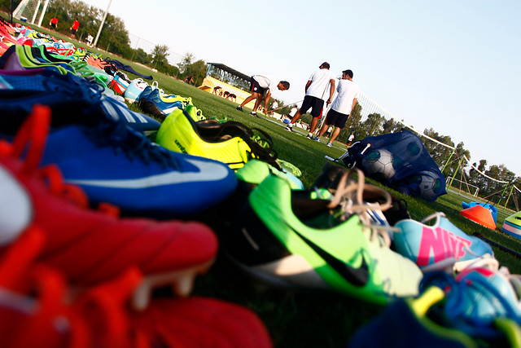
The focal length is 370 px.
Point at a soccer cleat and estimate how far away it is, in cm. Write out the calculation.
Pixel: (137, 170)
Edges: (47, 146), (231, 193)
Size in pixels = √((231 - 47)² + (193 - 146)²) = 190 px
Real size ≈ 23.8 cm
Distance = focal length · real size / size in pixels = 370 · 23.8 / 190 = 46.3 cm
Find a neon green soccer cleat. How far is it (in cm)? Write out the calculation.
Pixel: (316, 248)
Edges: (234, 217), (418, 280)
Size in pixels = √((418 - 234)² + (280 - 217)²) = 194 px
Real size ≈ 25.2 cm
Distance = focal length · real size / size in pixels = 370 · 25.2 / 194 = 48.1 cm
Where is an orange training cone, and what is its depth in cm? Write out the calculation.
Pixel: (479, 216)
Edges: (463, 209), (495, 223)
Size in pixels = √((495 - 463)² + (223 - 209)²) = 35 px
Real size ≈ 18.3 cm
Distance = focal length · real size / size in pixels = 370 · 18.3 / 35 = 193.5 cm
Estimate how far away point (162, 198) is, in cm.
45.1
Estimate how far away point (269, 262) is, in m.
0.46
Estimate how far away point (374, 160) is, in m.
1.91
